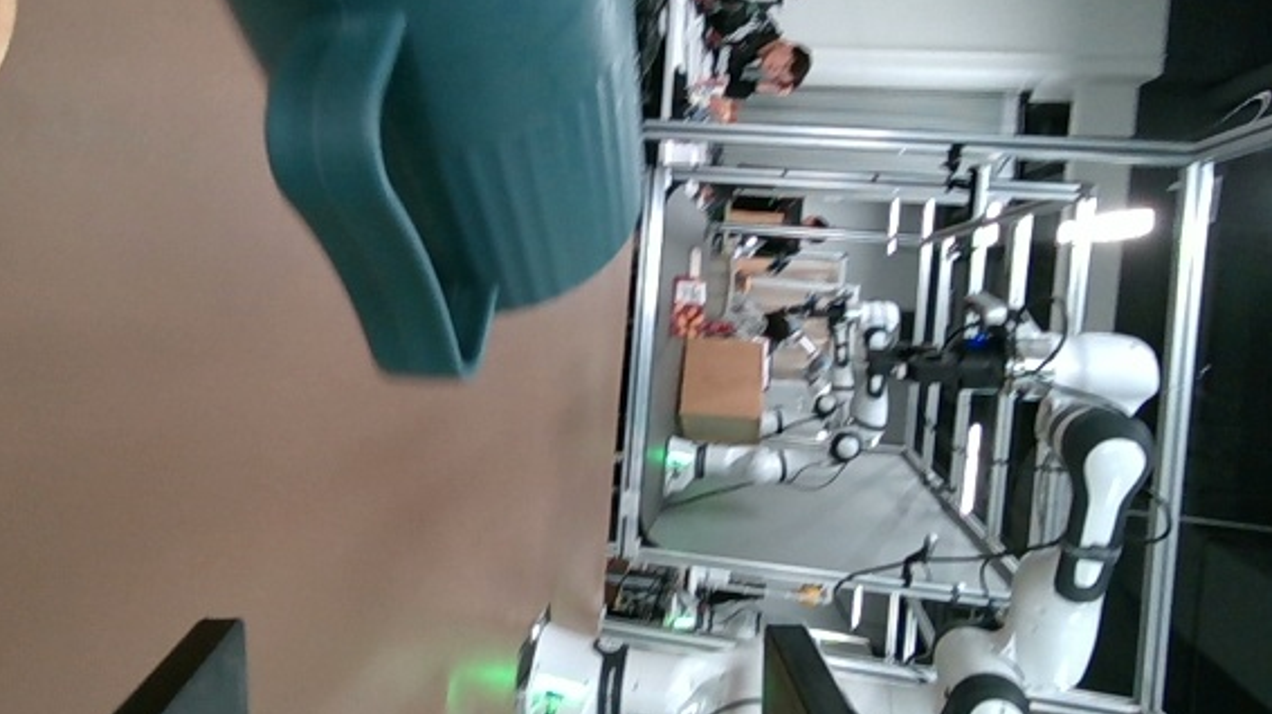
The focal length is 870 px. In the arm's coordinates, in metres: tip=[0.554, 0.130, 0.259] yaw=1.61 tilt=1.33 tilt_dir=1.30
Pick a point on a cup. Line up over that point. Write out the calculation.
Cup: pixel (450, 66)
Where the gripper would land: left of the picture
Offset right in the picture ≈ 0.025 m
Offset up in the picture ≈ 0.101 m
Picture right, in the arm's axes = (cos(yaw), sin(yaw)) = (cos(1.61), sin(1.61)) = (-0.039, 0.999)
Picture up, in the arm's axes = (-sin(yaw), cos(yaw)) = (-0.999, -0.039)
Move = offset right · picture right + offset up · picture up = 0.025 · (-0.039, 0.999) + 0.101 · (-0.999, -0.039) = (-0.102, 0.021) m
Goal = tip + move = (0.554, 0.130) + (-0.102, 0.021) = (0.452, 0.151) m
Distance to move = √((-0.102)² + 0.021²) = 0.104 m
Lined up to begin with (within 0.02 m)? 0.104 ≥ 0.02, so no
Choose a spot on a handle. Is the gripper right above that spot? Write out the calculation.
Handle: pixel (425, 328)
Where the gripper would land: left of the picture
Offset right in the picture ≈ 0.020 m
Offset up in the picture ≈ 0.052 m
Picture right, in the arm's axes = (cos(yaw), sin(yaw)) = (cos(1.61), sin(1.61)) = (-0.039, 0.999)
Picture up, in the arm's axes = (-sin(yaw), cos(yaw)) = (-0.999, -0.039)
Move = offset right · picture right + offset up · picture up = 0.020 · (-0.039, 0.999) + 0.052 · (-0.999, -0.039) = (-0.053, 0.018) m
Goal = tip + move = (0.554, 0.130) + (-0.053, 0.018) = (0.501, 0.148) m
Distance to move = √((-0.053)² + 0.018²) = 0.056 m
Lined up (within 0.02 m)? 0.056 ≥ 0.02, so no
